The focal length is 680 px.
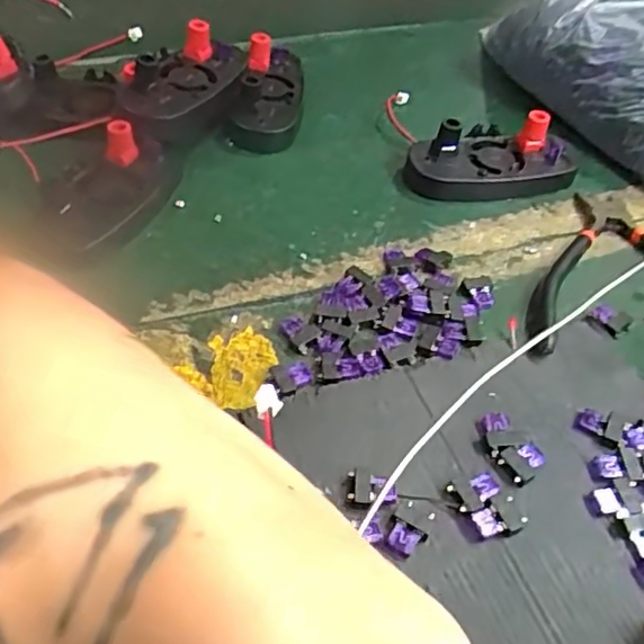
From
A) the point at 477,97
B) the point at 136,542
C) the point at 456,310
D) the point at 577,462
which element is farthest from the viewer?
the point at 477,97

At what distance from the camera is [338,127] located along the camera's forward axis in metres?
0.498

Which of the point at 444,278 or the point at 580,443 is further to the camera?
the point at 444,278

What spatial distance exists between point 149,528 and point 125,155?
356mm

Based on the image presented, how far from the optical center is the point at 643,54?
439 mm

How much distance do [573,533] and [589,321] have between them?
0.123 metres

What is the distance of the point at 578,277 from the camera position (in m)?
0.381

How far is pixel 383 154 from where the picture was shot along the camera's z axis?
18.03 inches

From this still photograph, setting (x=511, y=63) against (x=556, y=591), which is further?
(x=511, y=63)

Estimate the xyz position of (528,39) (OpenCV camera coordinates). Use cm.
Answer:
(15.1, -20.6, 49.6)

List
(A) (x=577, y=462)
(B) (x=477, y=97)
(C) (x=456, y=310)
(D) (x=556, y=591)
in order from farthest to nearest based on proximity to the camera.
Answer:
1. (B) (x=477, y=97)
2. (C) (x=456, y=310)
3. (A) (x=577, y=462)
4. (D) (x=556, y=591)

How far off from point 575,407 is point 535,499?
5.6 cm

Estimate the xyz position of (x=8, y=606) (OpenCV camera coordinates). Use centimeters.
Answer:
(-4.1, 3.7, 8.9)

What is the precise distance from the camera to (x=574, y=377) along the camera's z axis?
0.333 meters

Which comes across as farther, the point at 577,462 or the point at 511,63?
the point at 511,63

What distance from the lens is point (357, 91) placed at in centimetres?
51.9

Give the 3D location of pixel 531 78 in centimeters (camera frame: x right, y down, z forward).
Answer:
(15.4, -17.8, 49.6)

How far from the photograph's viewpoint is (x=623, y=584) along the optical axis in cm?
26.9

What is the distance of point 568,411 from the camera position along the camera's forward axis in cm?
32.0

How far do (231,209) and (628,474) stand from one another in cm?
25.7

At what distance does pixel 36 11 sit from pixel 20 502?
2.075 feet

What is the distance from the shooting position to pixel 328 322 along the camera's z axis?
346 millimetres

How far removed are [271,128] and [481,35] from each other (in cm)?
25.4
